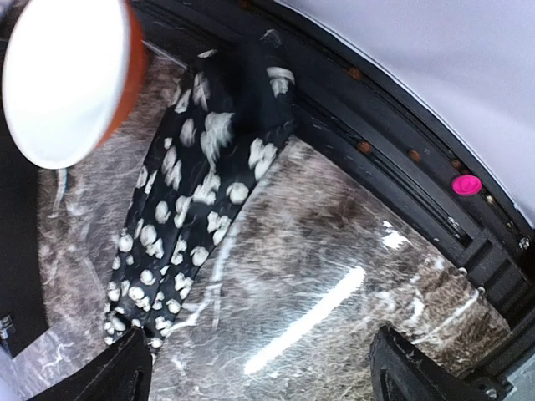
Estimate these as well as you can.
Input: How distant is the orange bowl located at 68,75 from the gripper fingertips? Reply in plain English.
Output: The straight-line distance between the gripper tips and the orange bowl located at 68,75 is 0.173 m.
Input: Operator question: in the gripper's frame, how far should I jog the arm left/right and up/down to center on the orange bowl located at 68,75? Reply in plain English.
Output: In gripper coordinates, pointing the fingers straight at the orange bowl located at 68,75 calls for a shift of 0.114 m left and 0.097 m up.
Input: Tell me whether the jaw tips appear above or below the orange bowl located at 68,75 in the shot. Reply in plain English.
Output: In the shot, the jaw tips are below the orange bowl located at 68,75.
